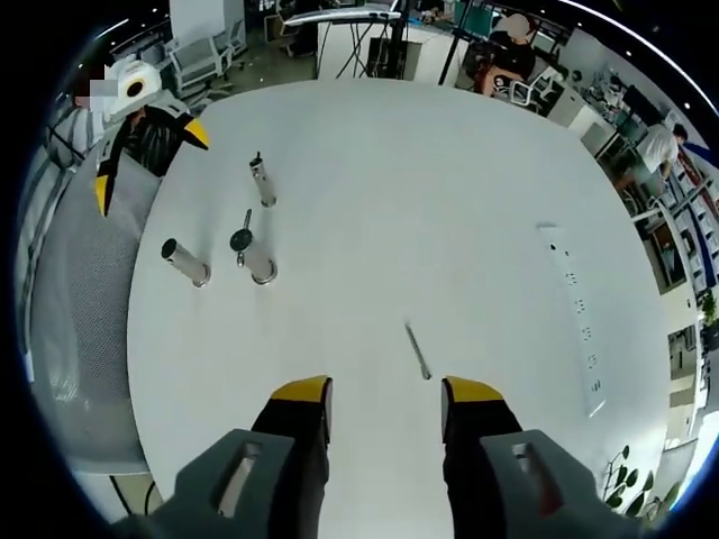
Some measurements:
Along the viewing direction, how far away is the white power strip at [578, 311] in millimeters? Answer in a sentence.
It's roughly 241 millimeters from the lens.
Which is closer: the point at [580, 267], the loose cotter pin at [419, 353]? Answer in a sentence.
The nearer one is the loose cotter pin at [419, 353].
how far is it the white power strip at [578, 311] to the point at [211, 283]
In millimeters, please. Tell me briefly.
approx 451 millimeters
